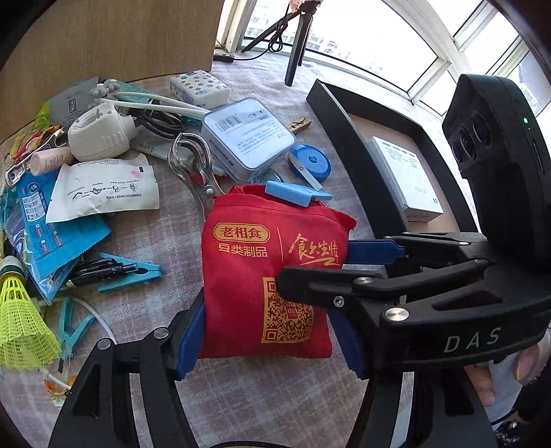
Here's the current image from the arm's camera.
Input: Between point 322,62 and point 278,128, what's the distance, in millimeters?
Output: 488 millimeters
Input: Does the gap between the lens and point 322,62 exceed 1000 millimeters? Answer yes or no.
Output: No
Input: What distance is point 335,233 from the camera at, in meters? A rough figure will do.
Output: 0.14 meters
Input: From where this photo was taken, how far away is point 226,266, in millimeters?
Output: 107 millimeters
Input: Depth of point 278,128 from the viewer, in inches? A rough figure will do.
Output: 7 inches
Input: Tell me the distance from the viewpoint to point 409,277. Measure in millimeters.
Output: 65 millimeters
